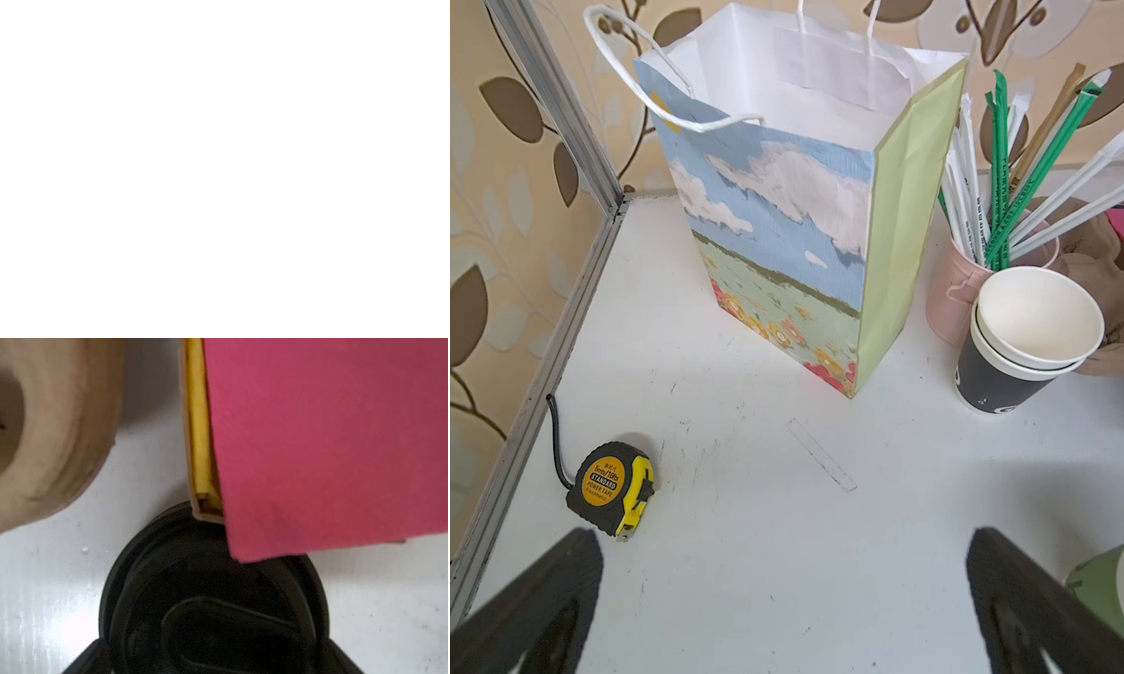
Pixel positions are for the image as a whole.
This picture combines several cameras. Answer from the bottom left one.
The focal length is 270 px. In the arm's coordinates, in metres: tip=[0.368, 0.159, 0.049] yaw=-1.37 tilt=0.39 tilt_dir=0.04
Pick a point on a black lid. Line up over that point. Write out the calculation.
Black lid: at (211, 616)
Where the gripper would land: (210, 654)
Offset right in the picture ≈ -0.001 m
Offset up in the picture ≈ 0.012 m
Picture right, in the arm's axes = (cos(yaw), sin(yaw)) = (cos(-1.37), sin(-1.37)) = (0.199, -0.980)
Picture up, in the arm's axes = (-sin(yaw), cos(yaw)) = (0.980, 0.199)
Move = offset right × picture right + offset up × picture up = -0.001 × (0.199, -0.980) + 0.012 × (0.980, 0.199) = (0.012, 0.003) m
New position = tip + move = (0.368, 0.159) + (0.012, 0.003) = (0.380, 0.162) m
Distance to move = √(0.012² + 0.003²) = 0.012 m
Lined up before the move (within 0.02 m)? 0.012 < 0.02, so yes
